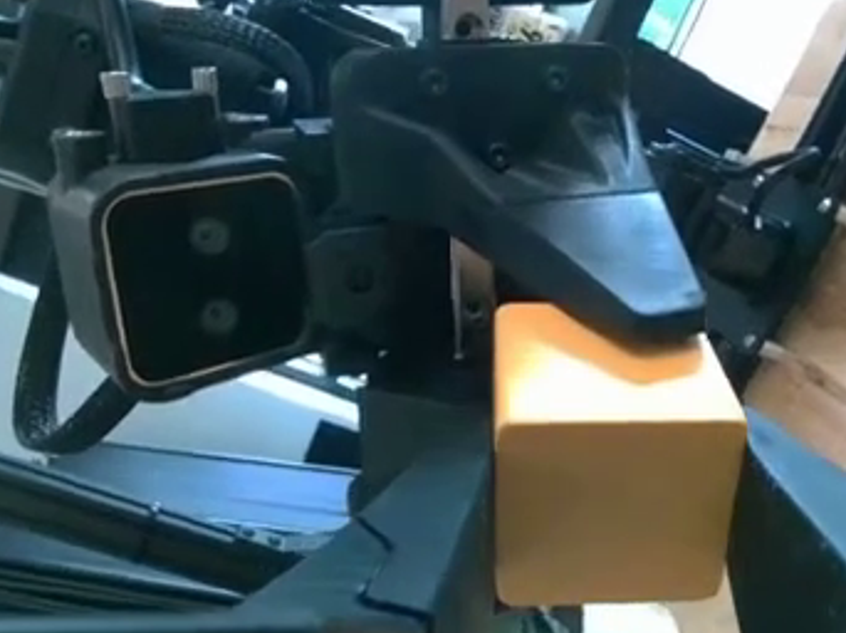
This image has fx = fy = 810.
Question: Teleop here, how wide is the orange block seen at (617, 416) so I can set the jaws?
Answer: 2.8 cm

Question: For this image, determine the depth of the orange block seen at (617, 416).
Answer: 9.2 cm

